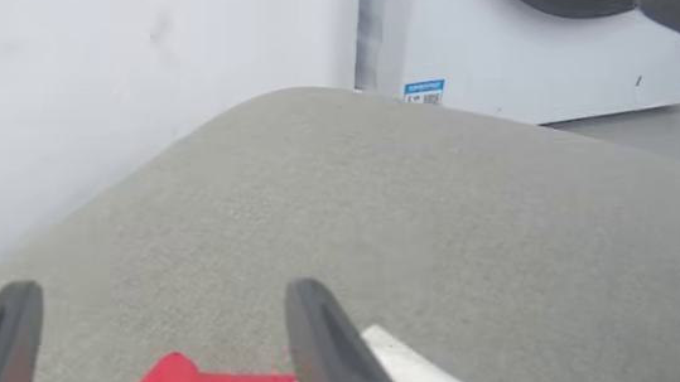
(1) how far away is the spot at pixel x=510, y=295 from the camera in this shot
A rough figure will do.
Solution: 0.36 metres or so.
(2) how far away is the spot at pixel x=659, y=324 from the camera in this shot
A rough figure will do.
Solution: 0.36 metres or so.
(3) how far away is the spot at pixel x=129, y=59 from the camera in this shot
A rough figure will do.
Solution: 0.62 metres or so.
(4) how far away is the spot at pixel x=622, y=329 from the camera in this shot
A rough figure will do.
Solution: 0.35 metres or so.
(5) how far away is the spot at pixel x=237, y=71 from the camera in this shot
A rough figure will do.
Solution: 0.77 metres or so.
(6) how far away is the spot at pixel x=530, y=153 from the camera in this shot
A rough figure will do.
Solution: 0.52 metres or so.
